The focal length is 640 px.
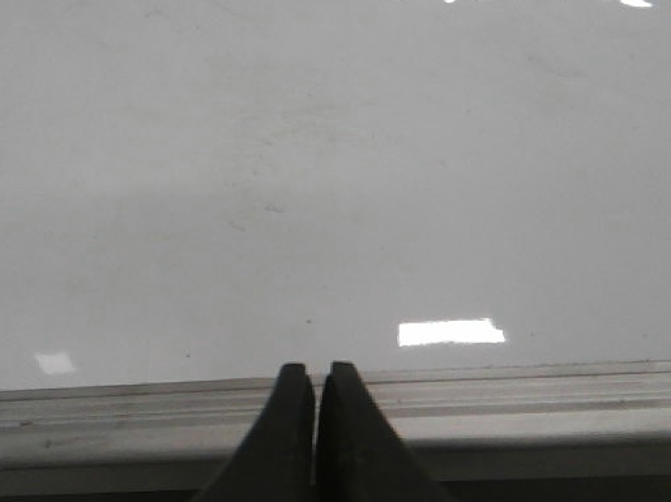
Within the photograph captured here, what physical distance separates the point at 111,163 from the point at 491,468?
13.6 cm

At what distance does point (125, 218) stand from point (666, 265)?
0.492 feet

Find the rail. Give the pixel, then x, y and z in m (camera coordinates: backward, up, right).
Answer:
(551, 397), at (-0.176, -0.039, 0.057)

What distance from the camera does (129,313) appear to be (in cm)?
18.4

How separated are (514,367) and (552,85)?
78mm

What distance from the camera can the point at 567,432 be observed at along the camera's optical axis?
17.3cm

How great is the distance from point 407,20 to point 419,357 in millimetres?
96

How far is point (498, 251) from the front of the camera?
0.18m

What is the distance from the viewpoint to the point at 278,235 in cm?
18.2

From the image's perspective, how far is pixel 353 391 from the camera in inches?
3.97

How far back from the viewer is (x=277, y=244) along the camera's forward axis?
18.2 centimetres

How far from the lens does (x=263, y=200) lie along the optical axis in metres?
0.18

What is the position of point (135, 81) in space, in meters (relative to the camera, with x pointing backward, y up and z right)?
(-0.186, 0.050, -0.059)

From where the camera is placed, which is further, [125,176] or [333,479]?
[125,176]

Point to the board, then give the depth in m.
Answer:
(290, 175), 0.183 m

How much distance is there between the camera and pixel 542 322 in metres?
0.18

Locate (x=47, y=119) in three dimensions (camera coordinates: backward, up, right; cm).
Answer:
(-18.7, 3.9, -8.5)

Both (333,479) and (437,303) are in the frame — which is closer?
(333,479)
